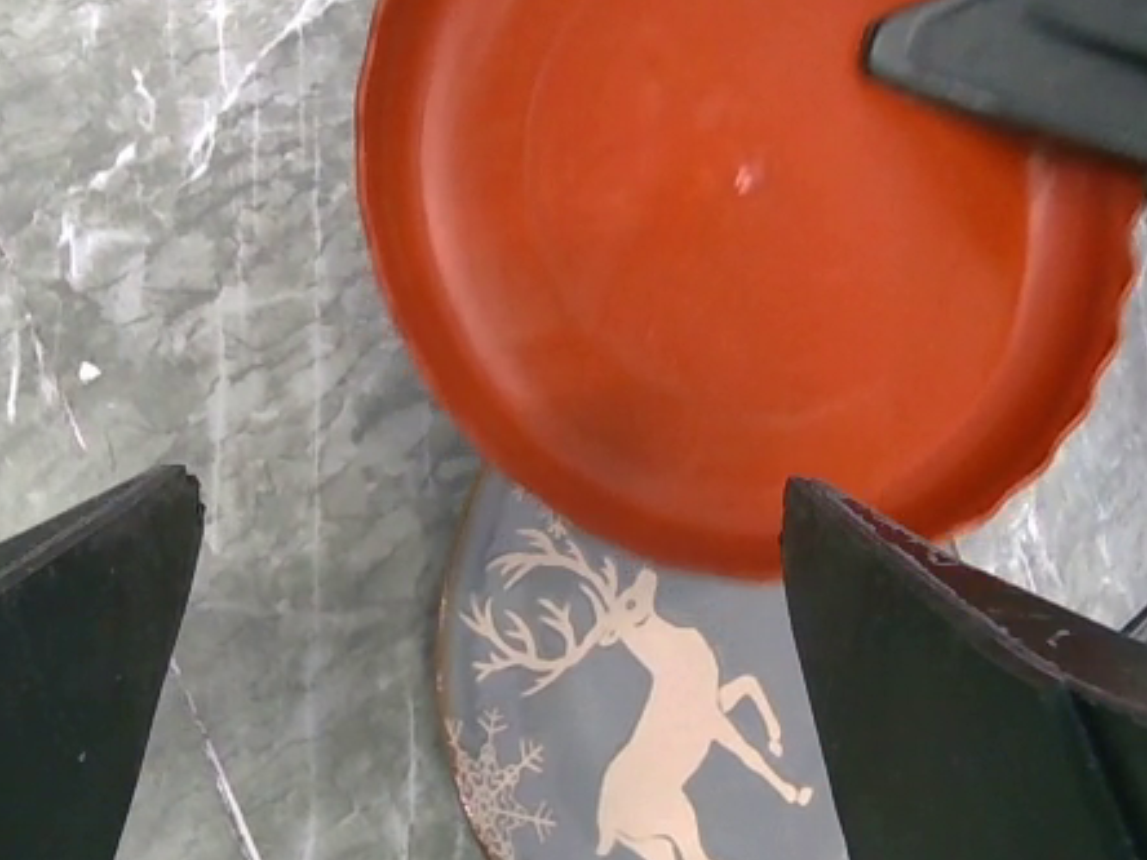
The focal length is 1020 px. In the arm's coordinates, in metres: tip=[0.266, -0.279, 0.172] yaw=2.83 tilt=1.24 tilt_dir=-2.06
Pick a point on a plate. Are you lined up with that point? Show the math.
Plate: at (696, 267)
Spot straight below the gripper: (245, 587)
Gap right in the image ≈ 0.061 m
Gap up in the image ≈ 0.062 m
Image right, in the arm's axes = (cos(yaw), sin(yaw)) = (cos(2.83), sin(2.83)) = (-0.952, 0.307)
Image up, in the arm's axes = (-sin(yaw), cos(yaw)) = (-0.307, -0.952)
Move = gap right × image right + gap up × image up = 0.061 × (-0.952, 0.307) + 0.062 × (-0.307, -0.952) = (-0.077, -0.040) m
Goal = tip + move = (0.266, -0.279) + (-0.077, -0.040) = (0.189, -0.319) m
Distance to move = √((-0.077)² + (-0.040)²) = 0.087 m
Lined up (within 0.02 m)? 0.087 ≥ 0.02, so no
